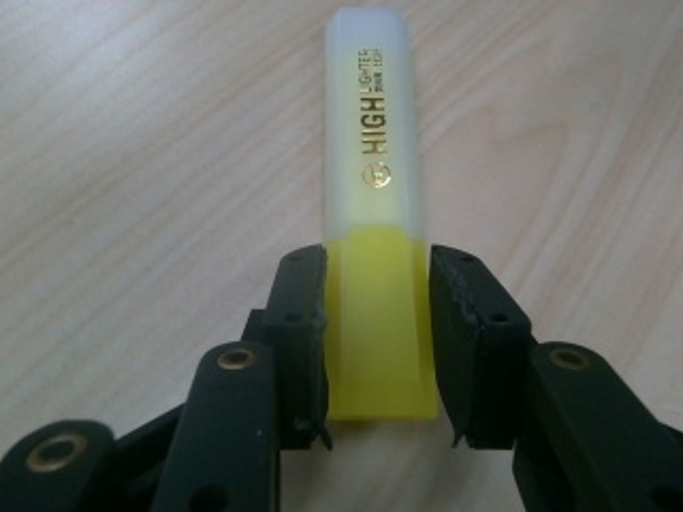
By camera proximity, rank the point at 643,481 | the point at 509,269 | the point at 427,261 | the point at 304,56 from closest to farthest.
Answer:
the point at 643,481 → the point at 427,261 → the point at 509,269 → the point at 304,56

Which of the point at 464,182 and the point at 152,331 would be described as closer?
the point at 152,331

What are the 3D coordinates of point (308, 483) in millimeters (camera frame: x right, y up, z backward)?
(-7, -48, -98)

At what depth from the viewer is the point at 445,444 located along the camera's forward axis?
10.0cm

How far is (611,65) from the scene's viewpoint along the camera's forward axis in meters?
0.157

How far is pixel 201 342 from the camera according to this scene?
4.25 inches

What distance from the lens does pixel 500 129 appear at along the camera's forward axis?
0.141 meters

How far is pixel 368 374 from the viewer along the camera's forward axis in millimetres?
86

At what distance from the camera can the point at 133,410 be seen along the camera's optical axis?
101 millimetres

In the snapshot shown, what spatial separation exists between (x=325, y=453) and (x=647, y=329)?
0.086 meters

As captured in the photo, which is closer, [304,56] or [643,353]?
[643,353]

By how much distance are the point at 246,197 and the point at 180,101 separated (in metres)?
0.040

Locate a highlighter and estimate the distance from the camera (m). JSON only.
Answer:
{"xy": [376, 212], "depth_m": 0.099}

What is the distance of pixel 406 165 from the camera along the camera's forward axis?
115 millimetres

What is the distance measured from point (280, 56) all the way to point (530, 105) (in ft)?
0.266

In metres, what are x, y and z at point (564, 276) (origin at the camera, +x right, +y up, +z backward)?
(0.058, -0.005, -0.122)

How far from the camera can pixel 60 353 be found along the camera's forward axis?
0.343ft

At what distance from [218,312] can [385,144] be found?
2.46 inches
